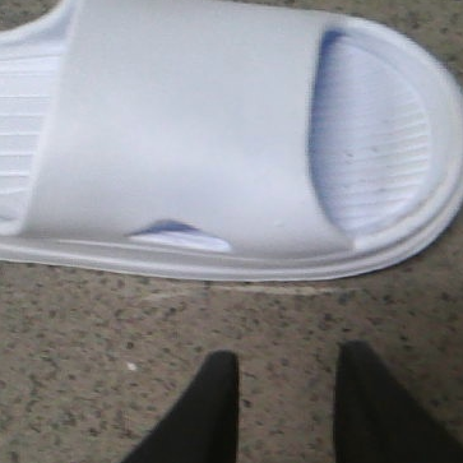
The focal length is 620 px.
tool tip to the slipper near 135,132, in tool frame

Left 0.043 m; up 0.033 m; forward 0.076 m.

